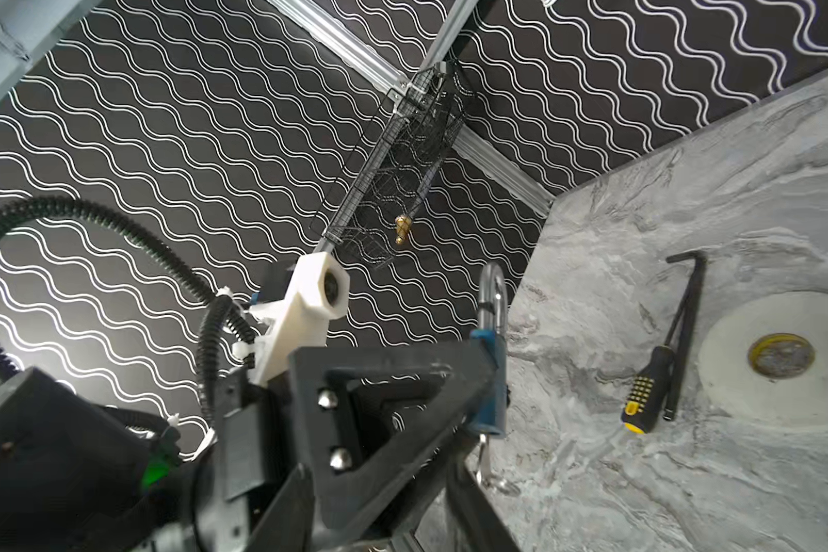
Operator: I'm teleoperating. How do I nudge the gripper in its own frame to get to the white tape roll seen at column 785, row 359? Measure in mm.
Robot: right: 355mm, down: 101mm, forward: 175mm
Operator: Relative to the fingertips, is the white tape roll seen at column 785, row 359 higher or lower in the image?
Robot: higher
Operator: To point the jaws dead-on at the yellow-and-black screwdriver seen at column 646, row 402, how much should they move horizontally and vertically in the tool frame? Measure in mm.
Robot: right: 280mm, down: 176mm
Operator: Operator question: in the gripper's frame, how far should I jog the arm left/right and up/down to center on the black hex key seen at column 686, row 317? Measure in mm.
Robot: right: 346mm, down: 115mm
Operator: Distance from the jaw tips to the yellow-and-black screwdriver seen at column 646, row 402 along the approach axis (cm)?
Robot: roughly 20.4cm
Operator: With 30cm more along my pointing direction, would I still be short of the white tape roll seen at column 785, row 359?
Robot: no
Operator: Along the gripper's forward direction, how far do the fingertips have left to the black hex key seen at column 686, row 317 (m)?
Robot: roughly 0.263m
